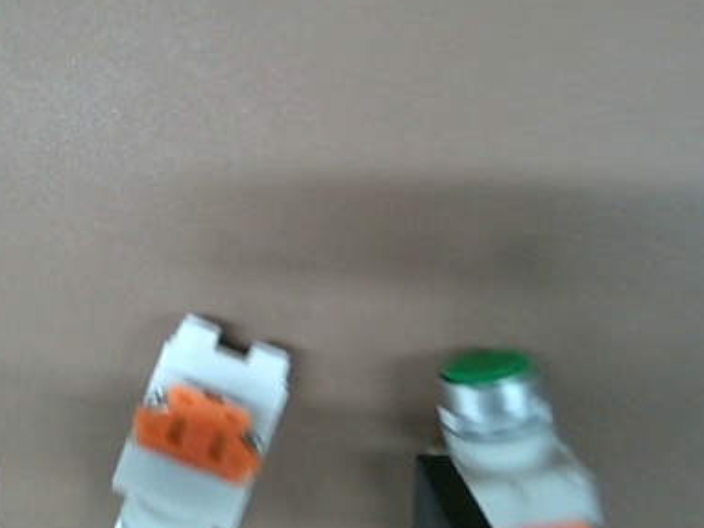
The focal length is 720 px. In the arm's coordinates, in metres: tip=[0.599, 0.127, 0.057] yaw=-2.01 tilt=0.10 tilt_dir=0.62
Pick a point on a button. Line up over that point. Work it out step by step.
Button: at (187, 449)
Where the gripper would land: (221, 441)
Offset right in the image: about -0.010 m
Offset up in the image: about -0.002 m
Image right, in the arm's axes = (cos(yaw), sin(yaw)) = (cos(-2.01), sin(-2.01)) = (-0.425, -0.905)
Image up, in the arm's axes = (-sin(yaw), cos(yaw)) = (0.905, -0.425)
Move = offset right * image right + offset up * image up = -0.010 * (-0.425, -0.905) + (-0.002) * (0.905, -0.425) = (0.002, 0.010) m
New position = tip + move = (0.599, 0.127) + (0.002, 0.010) = (0.601, 0.137) m
Distance to move = sqrt(0.002^2 + 0.010^2) = 0.010 m
Already lined up (within 0.02 m)? 0.010 < 0.02, so yes
